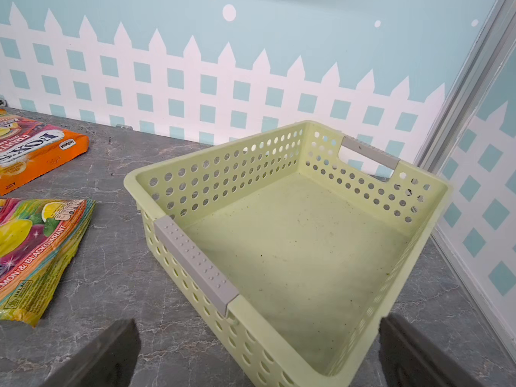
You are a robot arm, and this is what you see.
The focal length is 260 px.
Q1. Estimate the left/right move needed to align the gripper with the basket seen at [287, 241].
A1. Best guess: 3 centimetres right.

Q2. whats the distance gripper tips -> the orange bag seen at [0, 146]
A2. Close to 43 centimetres.

Q3. would 30 centimetres of forward travel leave the gripper short of the basket seen at [287, 241]
A3. No.

